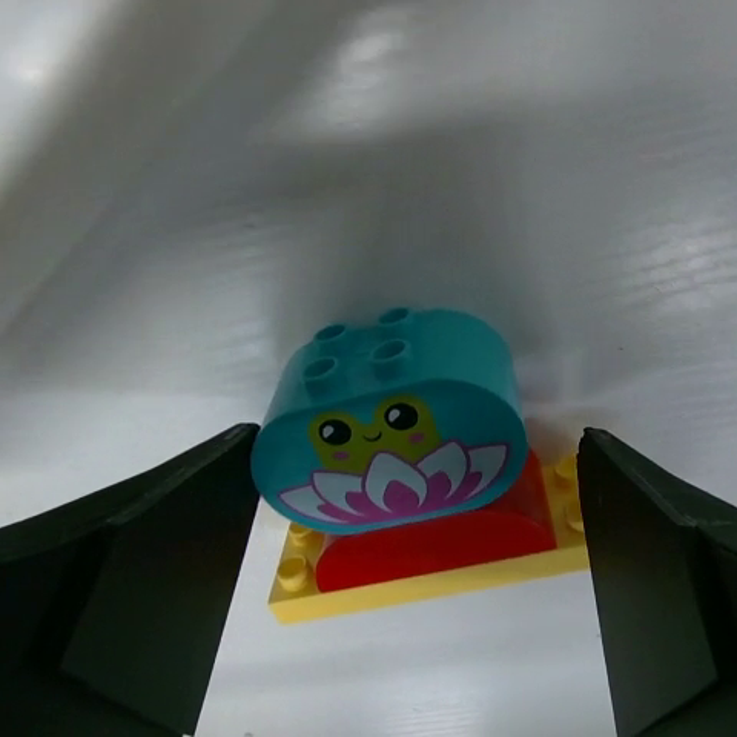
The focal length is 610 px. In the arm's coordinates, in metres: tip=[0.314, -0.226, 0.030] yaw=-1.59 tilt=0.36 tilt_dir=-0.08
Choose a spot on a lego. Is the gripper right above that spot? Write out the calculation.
Lego: pixel (393, 429)
Going straight down, the gripper lands at: (411, 441)
Gap right in the picture ≈ -0.003 m
Gap up in the picture ≈ 0.015 m
Picture right, in the arm's axes = (cos(yaw), sin(yaw)) = (cos(-1.59), sin(-1.59)) = (-0.019, -1.000)
Picture up, in the arm's axes = (-sin(yaw), cos(yaw)) = (1.000, -0.019)
Move = gap right · picture right + gap up · picture up = -0.003 · (-0.019, -1.000) + 0.015 · (1.000, -0.019) = (0.015, 0.003) m
Goal = tip + move = (0.314, -0.226) + (0.015, 0.003) = (0.329, -0.223) m
Distance to move = √(0.015² + 0.003²) = 0.015 m
Lined up (within 0.02 m)? 0.015 < 0.02, so yes
